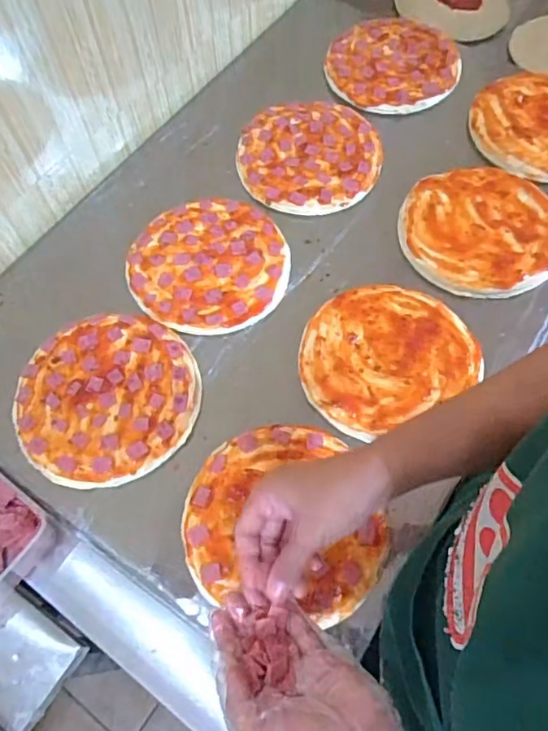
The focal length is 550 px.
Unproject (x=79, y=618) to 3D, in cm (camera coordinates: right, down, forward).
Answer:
(-19.9, 25.8, 57.1)

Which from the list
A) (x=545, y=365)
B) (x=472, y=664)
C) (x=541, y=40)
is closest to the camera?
(x=472, y=664)

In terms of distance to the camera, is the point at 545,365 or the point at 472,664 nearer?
the point at 472,664

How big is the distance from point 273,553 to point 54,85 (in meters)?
0.58

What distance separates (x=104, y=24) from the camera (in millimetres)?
653

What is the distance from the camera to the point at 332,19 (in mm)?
924

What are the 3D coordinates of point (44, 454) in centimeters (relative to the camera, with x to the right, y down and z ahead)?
(-23.8, 9.2, 58.0)

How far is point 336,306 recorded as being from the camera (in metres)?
0.65

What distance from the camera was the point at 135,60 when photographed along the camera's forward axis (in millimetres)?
720

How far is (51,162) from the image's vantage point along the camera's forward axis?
27.35 inches

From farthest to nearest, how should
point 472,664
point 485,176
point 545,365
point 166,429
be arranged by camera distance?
1. point 485,176
2. point 166,429
3. point 545,365
4. point 472,664

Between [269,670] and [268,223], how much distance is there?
1.682 ft

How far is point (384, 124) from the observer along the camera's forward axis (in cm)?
81.7

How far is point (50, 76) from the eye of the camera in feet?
2.09

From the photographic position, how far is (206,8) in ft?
2.56

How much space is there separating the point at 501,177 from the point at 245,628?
64.2 cm

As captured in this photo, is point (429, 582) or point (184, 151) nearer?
point (429, 582)

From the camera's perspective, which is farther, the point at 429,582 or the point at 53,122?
the point at 53,122

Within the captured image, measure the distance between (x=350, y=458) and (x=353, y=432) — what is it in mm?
192

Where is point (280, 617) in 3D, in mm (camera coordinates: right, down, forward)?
(5, 194, 429)

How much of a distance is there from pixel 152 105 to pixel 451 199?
1.441 ft

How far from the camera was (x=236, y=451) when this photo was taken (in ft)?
1.91

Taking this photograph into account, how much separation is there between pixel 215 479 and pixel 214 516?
0.04 m
